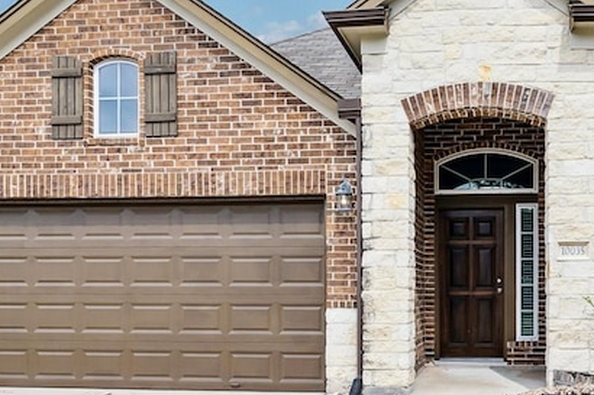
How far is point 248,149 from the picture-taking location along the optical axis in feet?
33.6

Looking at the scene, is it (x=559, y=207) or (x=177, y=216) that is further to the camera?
(x=177, y=216)

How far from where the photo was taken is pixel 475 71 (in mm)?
9128

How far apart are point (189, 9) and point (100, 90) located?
151 cm

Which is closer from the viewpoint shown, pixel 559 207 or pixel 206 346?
pixel 559 207

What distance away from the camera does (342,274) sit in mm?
9919

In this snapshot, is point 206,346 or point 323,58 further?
point 323,58

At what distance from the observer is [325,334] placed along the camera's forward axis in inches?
395

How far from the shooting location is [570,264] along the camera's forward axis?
29.0 feet

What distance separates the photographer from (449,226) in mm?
11345

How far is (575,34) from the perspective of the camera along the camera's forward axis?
886 centimetres

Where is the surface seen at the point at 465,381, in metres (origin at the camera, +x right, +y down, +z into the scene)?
(2.01, 2.19, 10.01)

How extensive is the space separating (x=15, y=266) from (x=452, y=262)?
557cm

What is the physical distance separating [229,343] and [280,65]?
337 centimetres

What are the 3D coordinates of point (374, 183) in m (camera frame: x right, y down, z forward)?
(0.86, -0.16, 9.30)

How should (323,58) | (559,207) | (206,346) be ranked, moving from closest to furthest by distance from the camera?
(559,207), (206,346), (323,58)

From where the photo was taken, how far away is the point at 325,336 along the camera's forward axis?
32.9ft

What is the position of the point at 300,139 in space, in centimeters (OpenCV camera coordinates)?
(6, -69, 1010)

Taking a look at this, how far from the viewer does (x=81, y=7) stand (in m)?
10.8

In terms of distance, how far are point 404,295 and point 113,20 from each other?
4.87 m

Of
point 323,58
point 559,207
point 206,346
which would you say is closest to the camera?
point 559,207

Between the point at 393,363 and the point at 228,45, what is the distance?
4.19 m

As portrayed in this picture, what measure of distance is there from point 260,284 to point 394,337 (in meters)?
1.92
